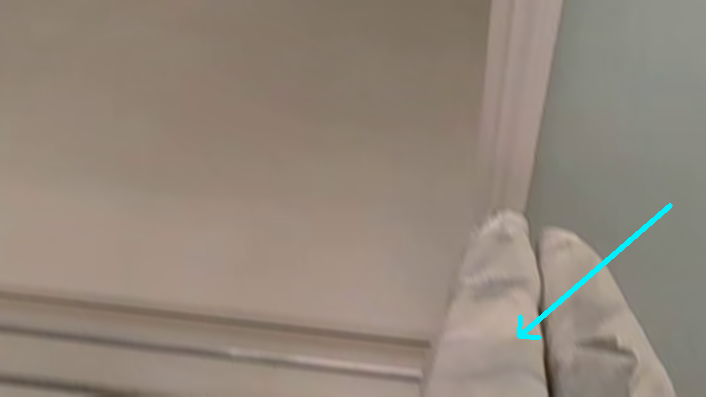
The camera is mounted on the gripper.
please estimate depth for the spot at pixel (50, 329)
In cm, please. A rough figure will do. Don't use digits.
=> Seventy-one centimetres
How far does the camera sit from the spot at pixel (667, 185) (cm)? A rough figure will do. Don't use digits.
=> Thirty centimetres
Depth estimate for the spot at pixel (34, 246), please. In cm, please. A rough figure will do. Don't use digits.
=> Seventy-five centimetres
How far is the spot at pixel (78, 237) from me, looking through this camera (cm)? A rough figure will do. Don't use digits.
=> Seventy-five centimetres
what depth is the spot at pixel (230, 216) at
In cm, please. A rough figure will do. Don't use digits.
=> Seventy-five centimetres
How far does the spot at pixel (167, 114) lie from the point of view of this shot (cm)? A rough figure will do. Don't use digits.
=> Eighty centimetres
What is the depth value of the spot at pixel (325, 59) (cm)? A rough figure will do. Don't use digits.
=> Eighty-three centimetres
